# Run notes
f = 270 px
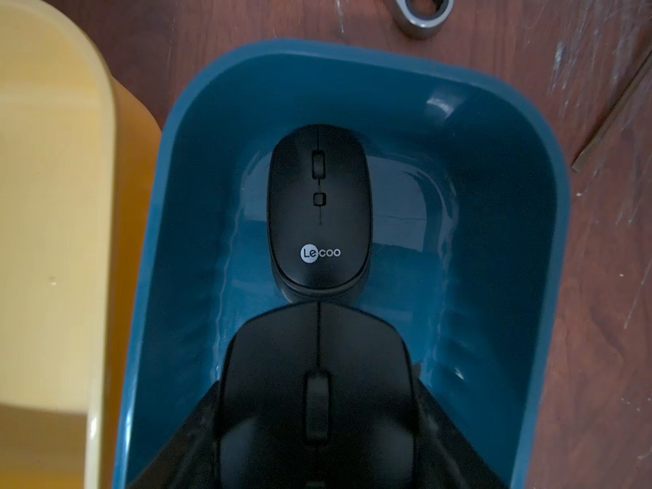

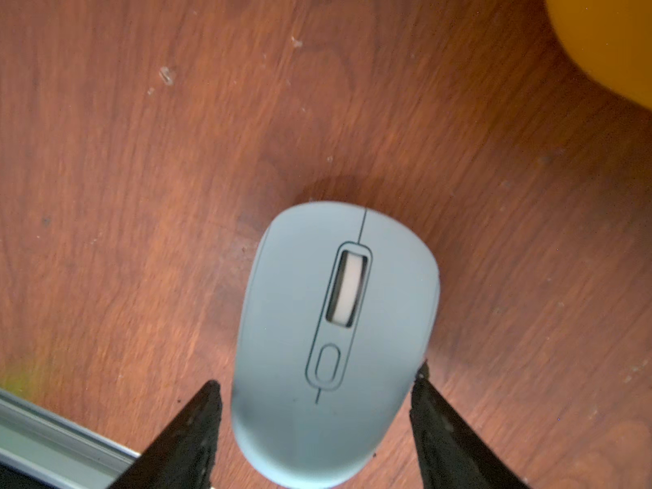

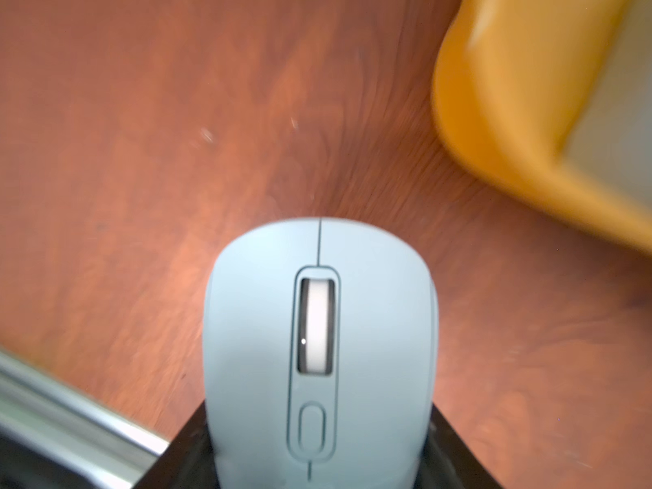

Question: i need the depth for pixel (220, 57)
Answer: Maybe 5.2 inches.

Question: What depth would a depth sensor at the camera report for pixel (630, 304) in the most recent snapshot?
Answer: Depth: 5.9 inches.

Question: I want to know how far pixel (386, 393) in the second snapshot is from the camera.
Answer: It's 3.3 inches away.

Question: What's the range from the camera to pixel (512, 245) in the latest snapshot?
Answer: Close to 5.7 inches.

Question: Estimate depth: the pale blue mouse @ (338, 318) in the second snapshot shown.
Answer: 3.2 inches, roughly.

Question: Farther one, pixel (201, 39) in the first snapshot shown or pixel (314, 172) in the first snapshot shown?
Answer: The more distant is pixel (201, 39) in the first snapshot shown.

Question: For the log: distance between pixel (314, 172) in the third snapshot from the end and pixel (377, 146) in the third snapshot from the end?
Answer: roughly 2.0 inches

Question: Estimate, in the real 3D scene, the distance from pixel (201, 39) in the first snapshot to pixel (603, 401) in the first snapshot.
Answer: 13.2 inches

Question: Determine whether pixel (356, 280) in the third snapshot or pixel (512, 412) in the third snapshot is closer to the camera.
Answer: Pixel (356, 280) in the third snapshot is the nearer one.

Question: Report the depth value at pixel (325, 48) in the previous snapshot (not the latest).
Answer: Pixel (325, 48) in the previous snapshot (not the latest) sits about 3.4 inches away.

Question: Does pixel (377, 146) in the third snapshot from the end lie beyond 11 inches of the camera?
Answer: No

